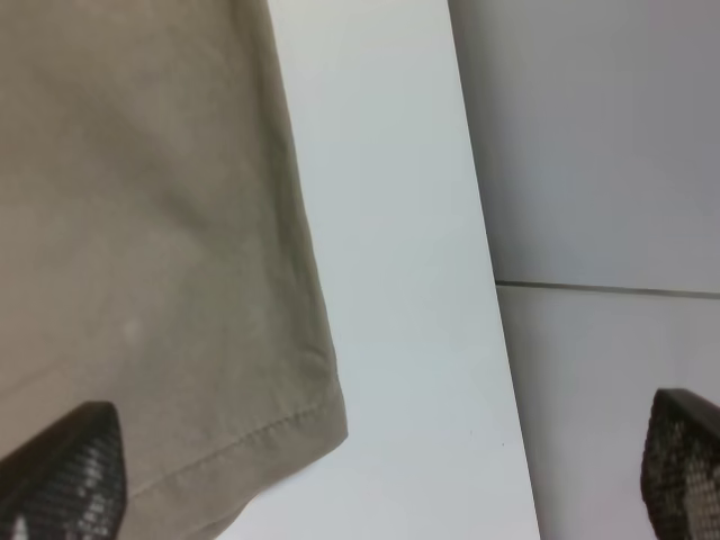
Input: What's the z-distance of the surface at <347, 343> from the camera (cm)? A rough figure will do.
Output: 28 cm
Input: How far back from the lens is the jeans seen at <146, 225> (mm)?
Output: 220 mm
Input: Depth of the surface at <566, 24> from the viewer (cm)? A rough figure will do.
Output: 30 cm
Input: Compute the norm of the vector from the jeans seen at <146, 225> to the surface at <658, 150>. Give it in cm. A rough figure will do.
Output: 21 cm
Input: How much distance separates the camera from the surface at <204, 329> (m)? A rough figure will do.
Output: 0.23 m
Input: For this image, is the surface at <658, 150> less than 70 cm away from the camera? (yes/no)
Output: Yes
